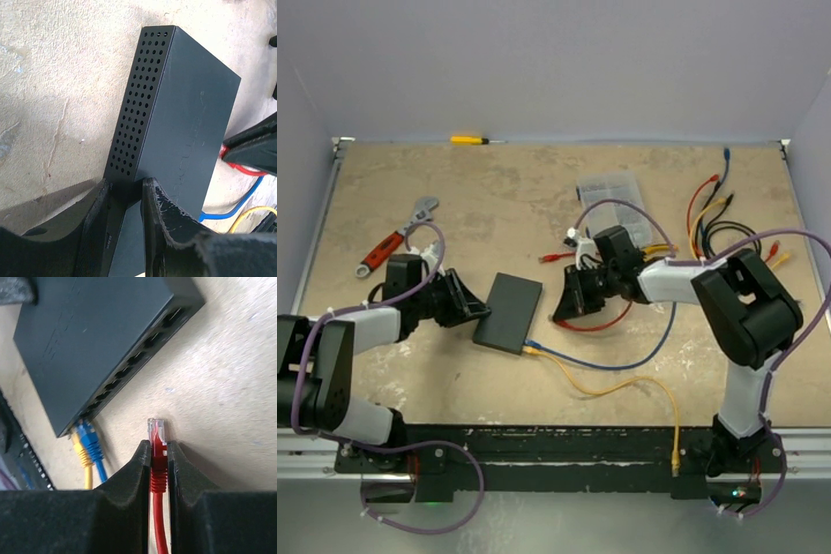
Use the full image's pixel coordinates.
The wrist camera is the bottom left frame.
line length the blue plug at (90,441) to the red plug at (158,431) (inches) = 2.7
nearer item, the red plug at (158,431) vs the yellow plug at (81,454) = red plug
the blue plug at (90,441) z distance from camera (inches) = 7.7
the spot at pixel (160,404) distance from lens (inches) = 6.0
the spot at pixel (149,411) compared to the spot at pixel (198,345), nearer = spot at pixel (198,345)
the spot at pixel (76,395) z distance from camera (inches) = 6.8
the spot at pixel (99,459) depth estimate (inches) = 7.8
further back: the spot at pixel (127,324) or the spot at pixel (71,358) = spot at pixel (71,358)
